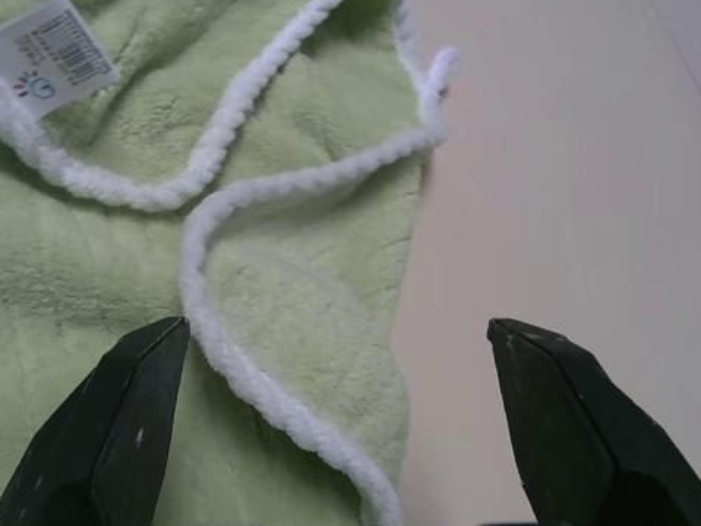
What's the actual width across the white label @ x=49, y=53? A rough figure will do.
2 cm

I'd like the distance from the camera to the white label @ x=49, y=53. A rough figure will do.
14 cm

